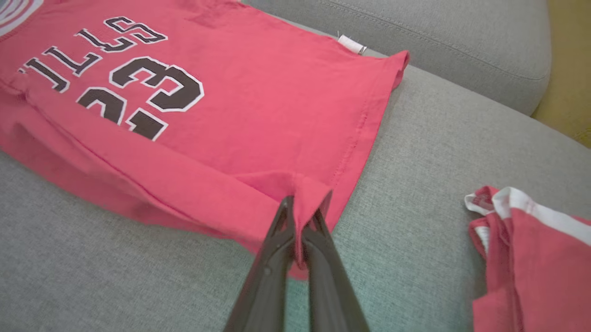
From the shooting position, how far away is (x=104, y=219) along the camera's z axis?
0.14 m

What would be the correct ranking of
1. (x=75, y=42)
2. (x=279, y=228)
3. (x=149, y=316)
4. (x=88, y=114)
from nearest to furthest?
1. (x=279, y=228)
2. (x=149, y=316)
3. (x=88, y=114)
4. (x=75, y=42)

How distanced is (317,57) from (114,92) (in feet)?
0.59

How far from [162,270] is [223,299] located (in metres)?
0.04

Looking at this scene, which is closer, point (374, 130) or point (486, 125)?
point (374, 130)

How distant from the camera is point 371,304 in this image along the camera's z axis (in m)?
0.14

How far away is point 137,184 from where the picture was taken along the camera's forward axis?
0.12m

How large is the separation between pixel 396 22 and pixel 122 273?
443mm

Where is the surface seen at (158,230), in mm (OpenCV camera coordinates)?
(-86, 29, 142)

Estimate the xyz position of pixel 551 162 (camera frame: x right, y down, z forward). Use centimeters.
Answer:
(25.3, -2.2, 21.3)

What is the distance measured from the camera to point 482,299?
0.396 ft

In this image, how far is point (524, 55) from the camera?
32.7cm

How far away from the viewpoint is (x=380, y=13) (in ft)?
1.11

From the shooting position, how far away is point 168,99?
17.6 centimetres

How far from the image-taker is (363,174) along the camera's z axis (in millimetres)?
171

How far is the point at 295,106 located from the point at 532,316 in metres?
0.19

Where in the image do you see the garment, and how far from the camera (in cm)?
(258,92), 19.2 cm

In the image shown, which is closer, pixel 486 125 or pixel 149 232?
pixel 149 232
